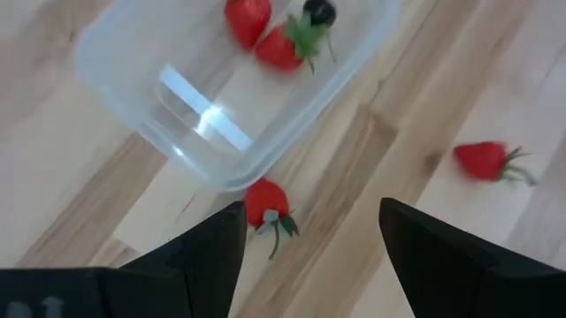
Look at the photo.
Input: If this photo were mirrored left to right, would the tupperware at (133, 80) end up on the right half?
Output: yes
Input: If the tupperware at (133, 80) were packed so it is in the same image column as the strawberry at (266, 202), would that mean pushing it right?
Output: yes
